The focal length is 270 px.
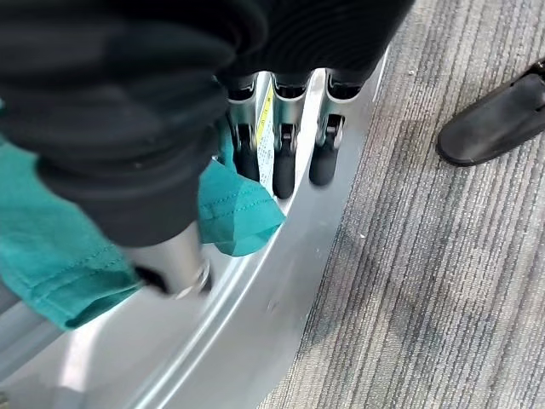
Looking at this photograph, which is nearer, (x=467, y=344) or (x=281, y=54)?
(x=281, y=54)

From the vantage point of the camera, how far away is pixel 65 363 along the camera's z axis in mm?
116

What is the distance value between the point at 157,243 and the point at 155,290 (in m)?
0.048

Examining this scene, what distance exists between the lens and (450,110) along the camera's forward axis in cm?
45.2

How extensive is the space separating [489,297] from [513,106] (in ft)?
0.989

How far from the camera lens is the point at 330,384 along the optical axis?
507 millimetres

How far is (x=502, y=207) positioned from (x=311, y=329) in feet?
1.251

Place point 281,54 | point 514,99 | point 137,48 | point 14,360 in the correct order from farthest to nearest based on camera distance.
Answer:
1. point 514,99
2. point 14,360
3. point 281,54
4. point 137,48

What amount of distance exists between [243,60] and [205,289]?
96mm

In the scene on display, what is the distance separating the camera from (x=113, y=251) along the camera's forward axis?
10.3cm

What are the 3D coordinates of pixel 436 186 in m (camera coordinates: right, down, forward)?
(0.303, -0.053, 0.462)

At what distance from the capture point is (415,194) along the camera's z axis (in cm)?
46.9

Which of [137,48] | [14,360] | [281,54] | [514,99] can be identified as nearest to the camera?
[137,48]

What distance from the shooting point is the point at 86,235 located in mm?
99

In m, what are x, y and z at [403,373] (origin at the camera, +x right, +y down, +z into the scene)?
(0.252, 0.274, 0.473)

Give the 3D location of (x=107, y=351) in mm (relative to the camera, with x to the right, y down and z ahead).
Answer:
(-52, 46, 92)

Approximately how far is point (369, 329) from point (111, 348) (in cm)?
49.6

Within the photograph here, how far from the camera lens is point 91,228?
0.095 metres

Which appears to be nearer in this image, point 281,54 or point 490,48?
point 281,54

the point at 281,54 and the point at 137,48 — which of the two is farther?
the point at 281,54

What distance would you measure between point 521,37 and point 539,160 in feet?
0.660

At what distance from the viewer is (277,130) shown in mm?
154

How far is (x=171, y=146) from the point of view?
0.048 meters
